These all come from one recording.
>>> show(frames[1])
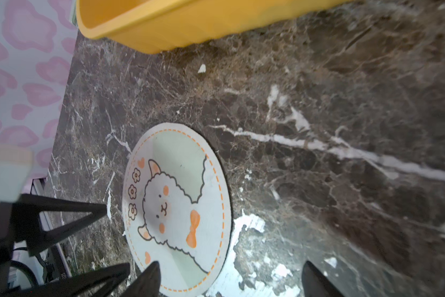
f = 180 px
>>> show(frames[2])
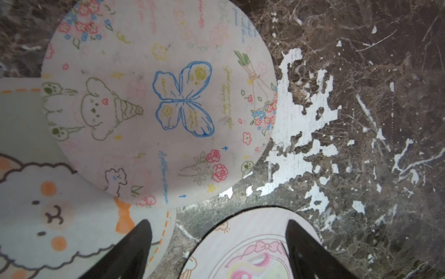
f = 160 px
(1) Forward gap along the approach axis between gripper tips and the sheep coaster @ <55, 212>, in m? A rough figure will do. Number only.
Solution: 0.02
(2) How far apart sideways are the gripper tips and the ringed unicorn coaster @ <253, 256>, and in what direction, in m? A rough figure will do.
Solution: right 0.04
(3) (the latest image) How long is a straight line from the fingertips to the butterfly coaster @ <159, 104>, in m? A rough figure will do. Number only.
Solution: 0.09
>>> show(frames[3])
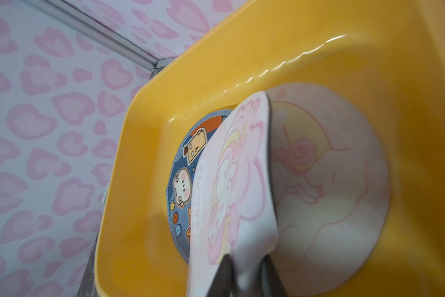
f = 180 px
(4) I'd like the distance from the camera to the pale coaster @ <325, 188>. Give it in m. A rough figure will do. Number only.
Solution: 0.14
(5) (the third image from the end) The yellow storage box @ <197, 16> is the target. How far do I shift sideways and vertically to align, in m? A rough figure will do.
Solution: left 0.02, up 0.11
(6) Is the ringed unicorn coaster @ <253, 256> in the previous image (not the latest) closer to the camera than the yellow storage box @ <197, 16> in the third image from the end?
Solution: no
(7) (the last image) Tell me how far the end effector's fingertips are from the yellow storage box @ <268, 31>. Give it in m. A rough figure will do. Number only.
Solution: 0.17
